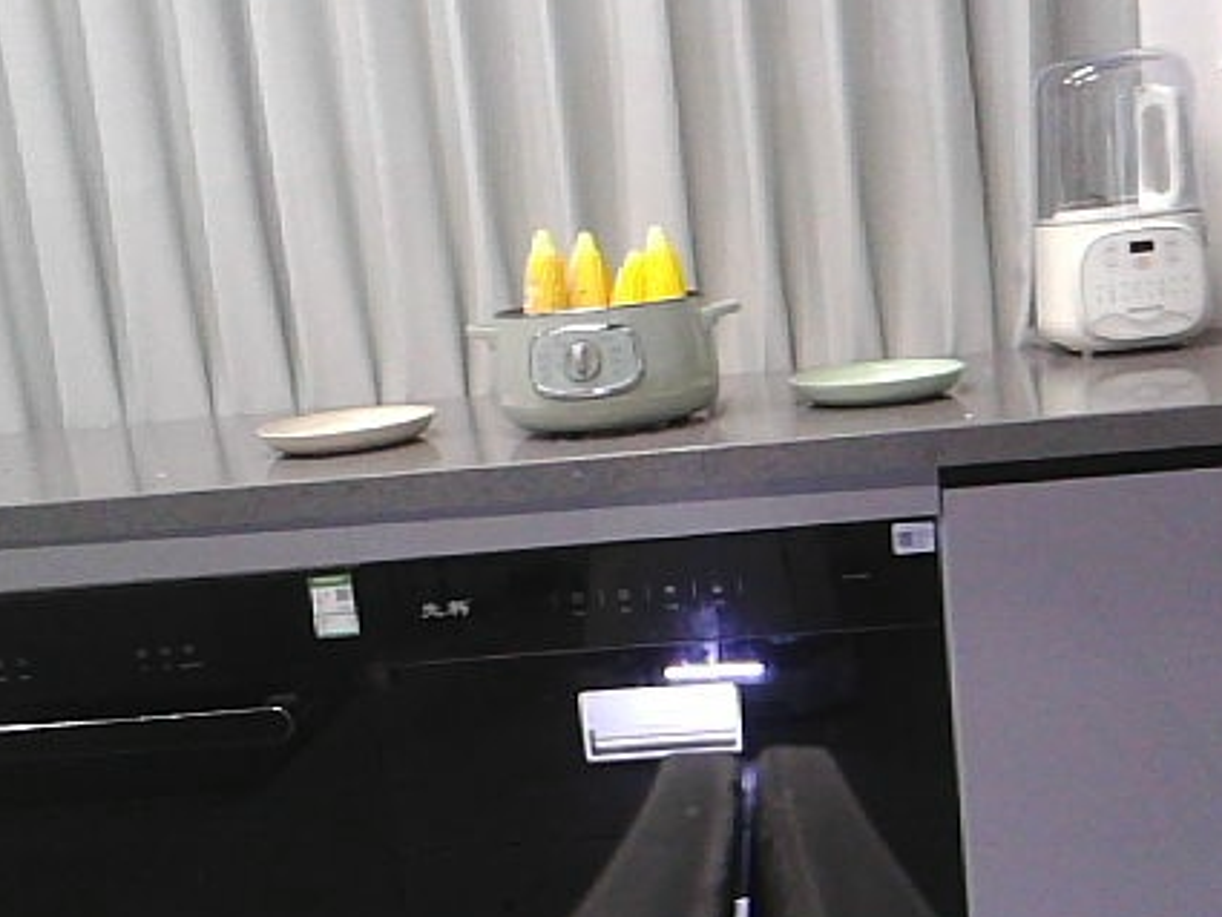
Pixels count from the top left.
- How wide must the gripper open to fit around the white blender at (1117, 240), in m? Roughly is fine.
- 0.21 meters
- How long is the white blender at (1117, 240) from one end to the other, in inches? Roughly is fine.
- 14 inches
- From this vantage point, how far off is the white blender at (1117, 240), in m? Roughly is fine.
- 1.72 meters
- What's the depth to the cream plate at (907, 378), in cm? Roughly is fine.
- 151 centimeters
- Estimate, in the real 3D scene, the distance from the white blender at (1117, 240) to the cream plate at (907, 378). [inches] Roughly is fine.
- 16 inches
